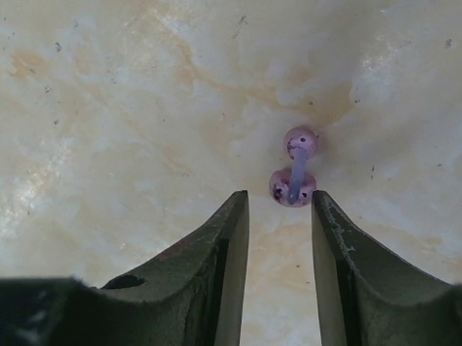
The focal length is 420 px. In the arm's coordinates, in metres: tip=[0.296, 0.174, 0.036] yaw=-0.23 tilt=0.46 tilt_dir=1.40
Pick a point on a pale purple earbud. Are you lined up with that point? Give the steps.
Pale purple earbud: pixel (294, 184)
Where the gripper would land: (282, 173)
Offset right in the image ~ 0.005 m
Offset up in the image ~ -0.003 m
Image right, in the arm's axes = (cos(yaw), sin(yaw)) = (cos(-0.23), sin(-0.23)) = (0.974, -0.228)
Image up, in the arm's axes = (-sin(yaw), cos(yaw)) = (0.228, 0.974)
Move = offset right * image right + offset up * image up = 0.005 * (0.974, -0.228) + (-0.003) * (0.228, 0.974) = (0.004, -0.004) m
New position = tip + move = (0.296, 0.174) + (0.004, -0.004) = (0.300, 0.170) m
Length of the move = sqrt(0.004**2 + (-0.004)**2) = 0.006 m
Lined up (within 0.02 m)? 0.006 < 0.02, so yes
